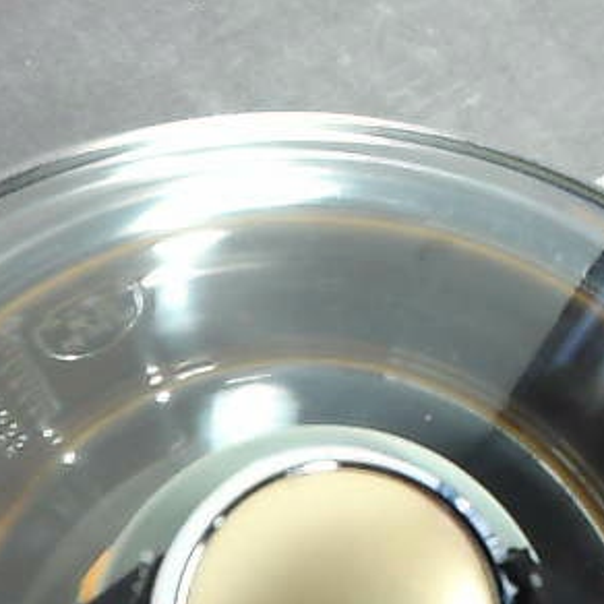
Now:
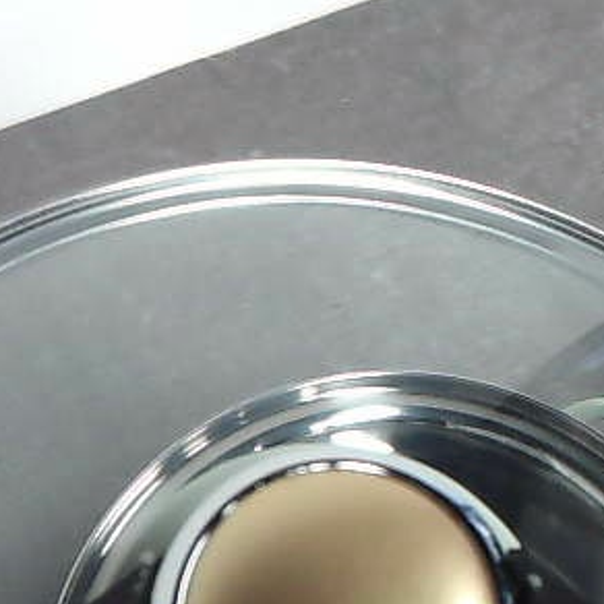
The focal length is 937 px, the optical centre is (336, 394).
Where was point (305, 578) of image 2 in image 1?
moved
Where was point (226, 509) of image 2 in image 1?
moved
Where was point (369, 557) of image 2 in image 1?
moved
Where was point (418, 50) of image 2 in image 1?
out of view
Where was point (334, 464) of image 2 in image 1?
moved
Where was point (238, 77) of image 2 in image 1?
out of view
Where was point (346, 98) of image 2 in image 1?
out of view
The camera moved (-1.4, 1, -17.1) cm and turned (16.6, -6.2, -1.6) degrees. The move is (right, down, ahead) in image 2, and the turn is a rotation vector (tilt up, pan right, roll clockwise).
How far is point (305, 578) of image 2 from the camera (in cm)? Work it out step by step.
In image 1: it moved, so can't triangulate
Depth: about 11.0 cm
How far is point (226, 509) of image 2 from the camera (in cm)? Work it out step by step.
In image 1: it moved, so can't triangulate
Depth: about 11.3 cm
